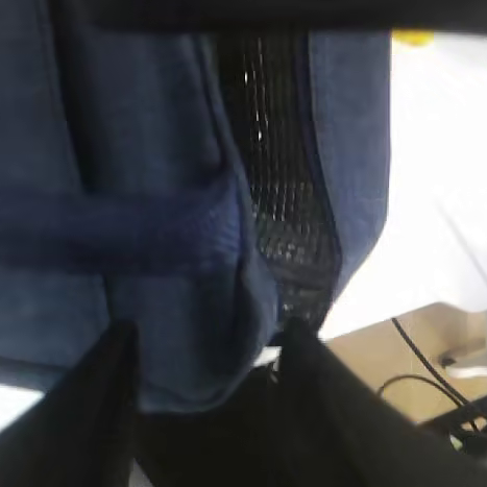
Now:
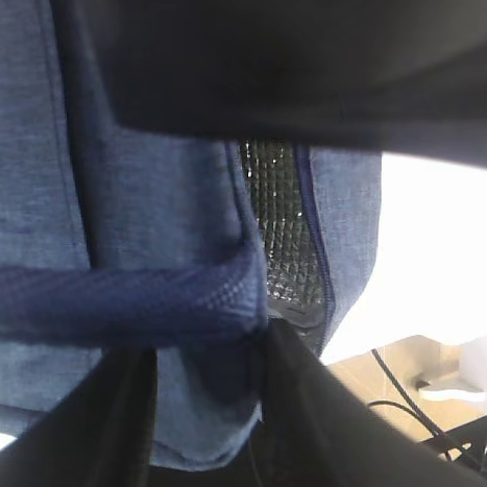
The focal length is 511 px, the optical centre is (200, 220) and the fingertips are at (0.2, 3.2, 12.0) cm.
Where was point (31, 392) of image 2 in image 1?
[45, 347]
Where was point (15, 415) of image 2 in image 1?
[30, 371]
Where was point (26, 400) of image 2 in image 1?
[41, 355]
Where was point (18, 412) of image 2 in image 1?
[33, 367]
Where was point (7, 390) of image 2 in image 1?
[24, 346]
